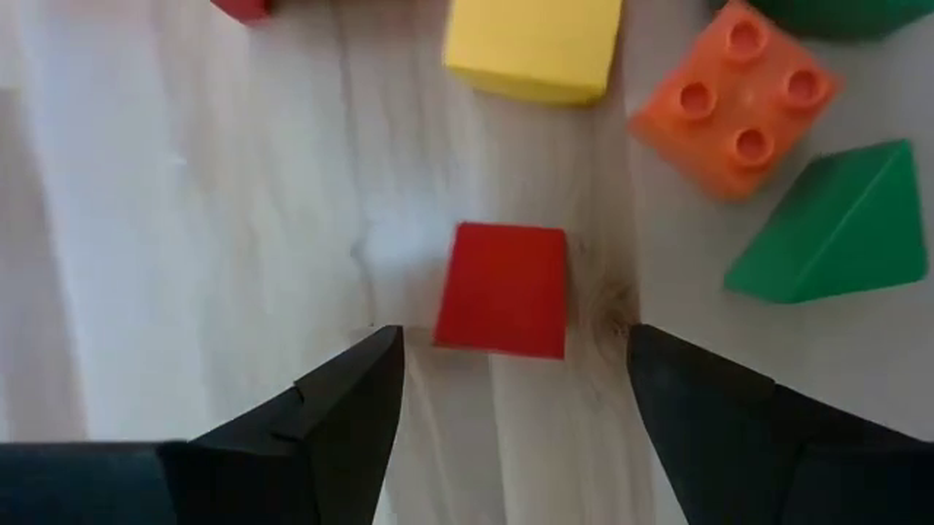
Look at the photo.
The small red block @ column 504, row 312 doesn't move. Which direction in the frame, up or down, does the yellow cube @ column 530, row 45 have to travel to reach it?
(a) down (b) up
a
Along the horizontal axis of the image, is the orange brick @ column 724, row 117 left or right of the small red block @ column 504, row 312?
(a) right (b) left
a
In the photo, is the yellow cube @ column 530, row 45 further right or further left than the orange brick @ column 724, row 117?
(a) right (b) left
b
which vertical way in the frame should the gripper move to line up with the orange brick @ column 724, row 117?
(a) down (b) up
b
